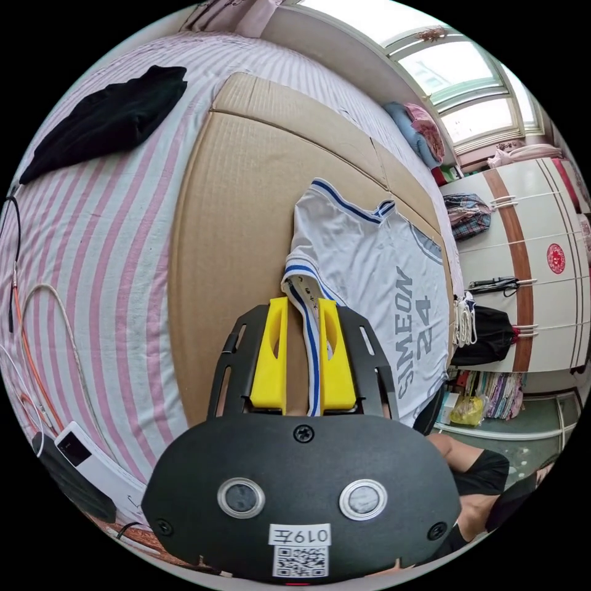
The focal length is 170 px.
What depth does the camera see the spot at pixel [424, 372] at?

67.8 cm

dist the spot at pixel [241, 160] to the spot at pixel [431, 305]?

98.5 cm

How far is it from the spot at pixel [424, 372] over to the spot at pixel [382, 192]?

85.7 cm

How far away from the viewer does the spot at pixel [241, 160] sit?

28.2 cm

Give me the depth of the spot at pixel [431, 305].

74.3 cm

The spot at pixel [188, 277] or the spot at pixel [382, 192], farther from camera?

the spot at pixel [382, 192]

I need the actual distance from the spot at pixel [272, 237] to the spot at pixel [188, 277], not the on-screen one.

16.3 cm

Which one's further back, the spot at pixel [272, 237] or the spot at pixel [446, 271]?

the spot at pixel [446, 271]

